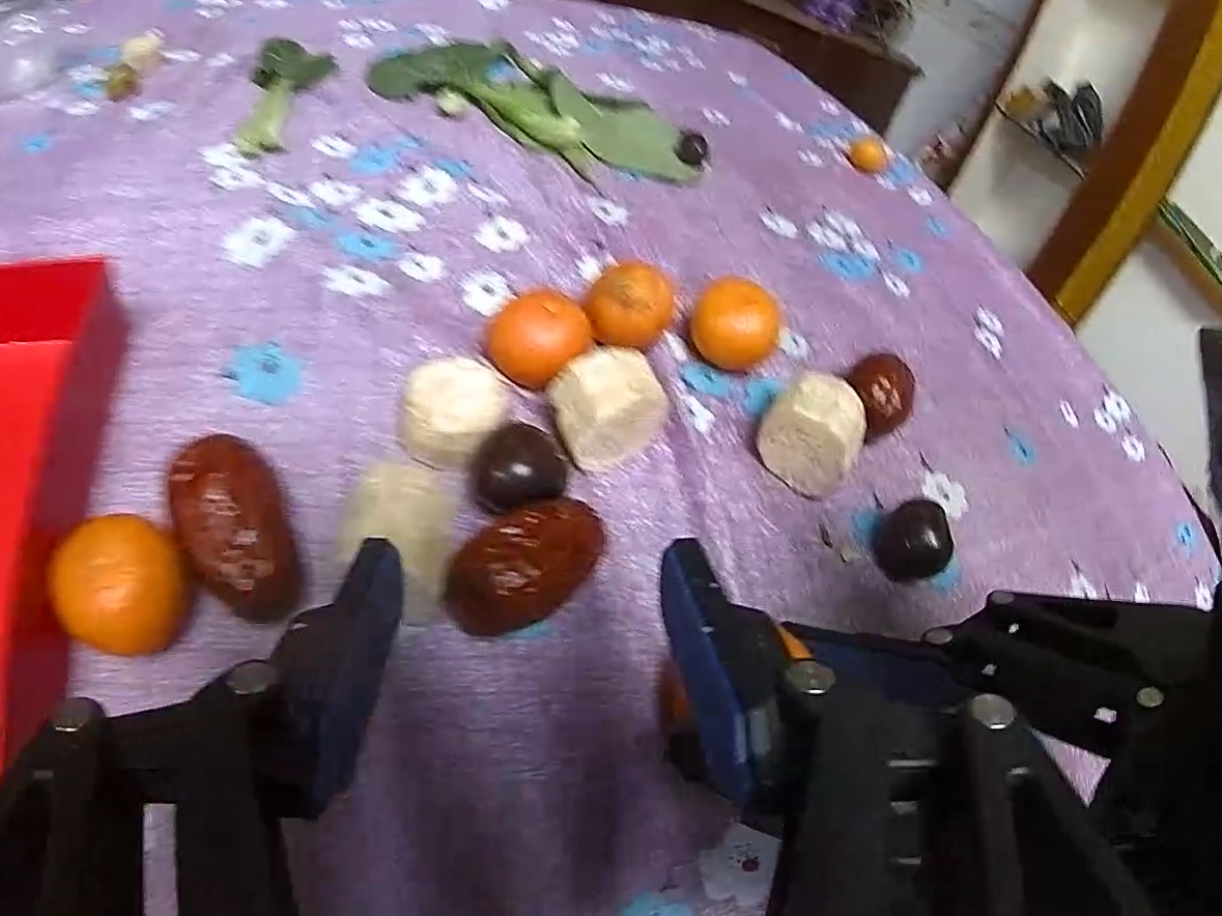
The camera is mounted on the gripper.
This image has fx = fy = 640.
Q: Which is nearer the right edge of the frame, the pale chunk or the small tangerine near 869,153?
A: the small tangerine
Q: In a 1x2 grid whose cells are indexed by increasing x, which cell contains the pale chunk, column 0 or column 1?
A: column 0
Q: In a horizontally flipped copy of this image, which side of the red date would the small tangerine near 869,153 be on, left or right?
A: left
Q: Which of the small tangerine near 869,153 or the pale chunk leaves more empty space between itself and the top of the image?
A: the pale chunk
